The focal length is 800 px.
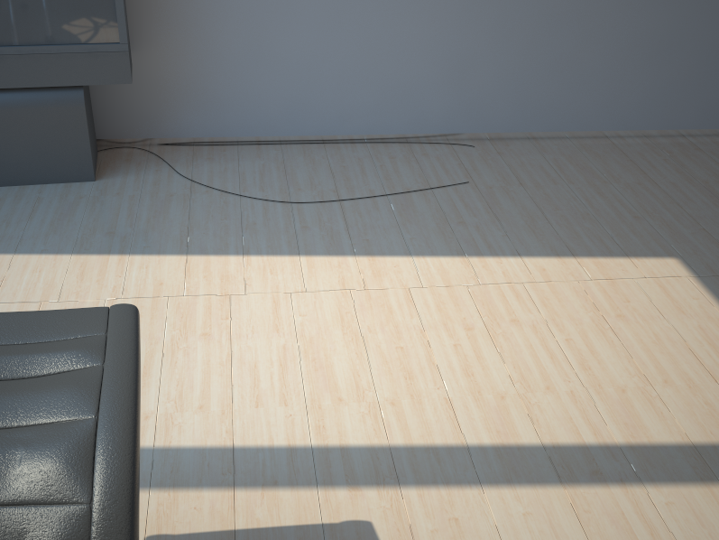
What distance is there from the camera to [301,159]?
4.48m

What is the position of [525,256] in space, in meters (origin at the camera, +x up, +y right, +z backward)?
(0.06, 0.75, -3.66)

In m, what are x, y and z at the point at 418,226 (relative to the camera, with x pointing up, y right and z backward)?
(0.21, 0.28, -3.87)

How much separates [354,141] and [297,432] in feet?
8.22

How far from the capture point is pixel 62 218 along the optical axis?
3.76 m

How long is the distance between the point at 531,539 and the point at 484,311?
1150mm

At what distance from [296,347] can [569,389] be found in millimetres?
1003

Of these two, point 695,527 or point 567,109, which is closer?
point 695,527

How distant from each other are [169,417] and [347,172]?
2.09 meters

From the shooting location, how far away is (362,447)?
2560 millimetres

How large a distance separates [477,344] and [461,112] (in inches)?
81.7

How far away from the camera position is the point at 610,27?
4616 mm

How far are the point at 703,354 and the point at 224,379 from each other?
1.81 metres

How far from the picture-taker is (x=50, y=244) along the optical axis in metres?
3.56

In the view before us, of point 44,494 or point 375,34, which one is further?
point 375,34

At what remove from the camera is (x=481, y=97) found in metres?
4.72

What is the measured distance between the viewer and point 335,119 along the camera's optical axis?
465 centimetres

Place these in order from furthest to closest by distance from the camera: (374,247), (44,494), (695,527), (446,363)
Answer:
1. (374,247)
2. (446,363)
3. (695,527)
4. (44,494)

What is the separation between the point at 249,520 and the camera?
89.8 inches

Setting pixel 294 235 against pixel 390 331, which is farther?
pixel 294 235

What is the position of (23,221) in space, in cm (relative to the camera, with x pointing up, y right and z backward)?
(23, -158, -372)

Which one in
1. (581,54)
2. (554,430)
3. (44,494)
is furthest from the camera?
(581,54)

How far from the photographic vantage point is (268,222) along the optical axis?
383 centimetres
